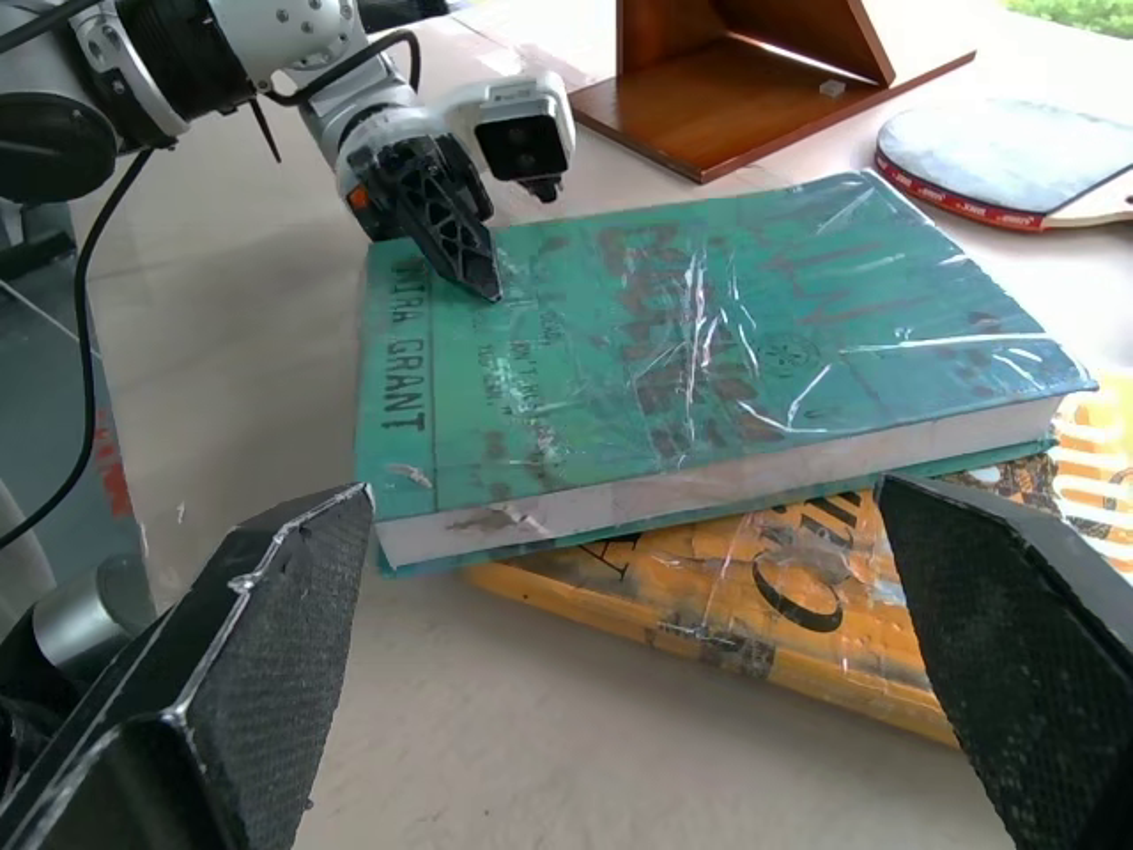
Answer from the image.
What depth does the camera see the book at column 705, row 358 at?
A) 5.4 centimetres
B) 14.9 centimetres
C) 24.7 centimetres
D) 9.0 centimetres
C
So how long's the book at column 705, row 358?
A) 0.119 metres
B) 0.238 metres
B
